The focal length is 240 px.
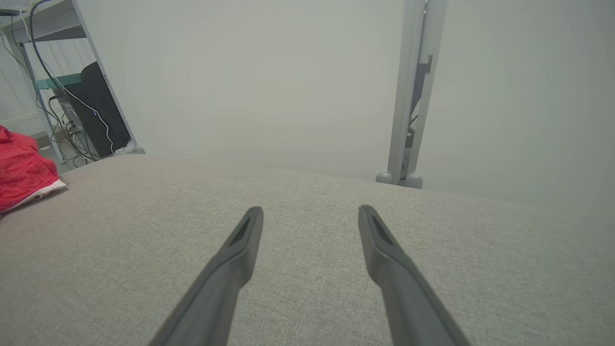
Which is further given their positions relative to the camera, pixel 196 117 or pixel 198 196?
pixel 196 117

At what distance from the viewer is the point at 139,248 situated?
0.233 m

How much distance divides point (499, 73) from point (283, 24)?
453 mm

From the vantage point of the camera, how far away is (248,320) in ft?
0.534

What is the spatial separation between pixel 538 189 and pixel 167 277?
0.699 m

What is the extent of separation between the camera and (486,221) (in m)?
0.247

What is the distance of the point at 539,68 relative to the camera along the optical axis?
401mm

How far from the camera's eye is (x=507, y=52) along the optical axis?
410 mm

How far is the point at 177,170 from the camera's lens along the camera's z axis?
0.412 m

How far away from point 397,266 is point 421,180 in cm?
58.8

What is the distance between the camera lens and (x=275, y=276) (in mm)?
193

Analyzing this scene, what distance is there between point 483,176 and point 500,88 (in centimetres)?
19.2

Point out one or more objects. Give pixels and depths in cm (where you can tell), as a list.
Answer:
- metal post (408,96): 51.2 cm
- dark box (97,132): 151.0 cm
- garment (21,173)

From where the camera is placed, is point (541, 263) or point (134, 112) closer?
point (541, 263)

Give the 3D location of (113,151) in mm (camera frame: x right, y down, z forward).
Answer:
(-1278, -271, 1545)

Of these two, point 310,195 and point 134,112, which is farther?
point 134,112

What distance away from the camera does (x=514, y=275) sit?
0.601ft

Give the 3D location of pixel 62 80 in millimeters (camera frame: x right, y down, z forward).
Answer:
(-1400, -642, 1296)
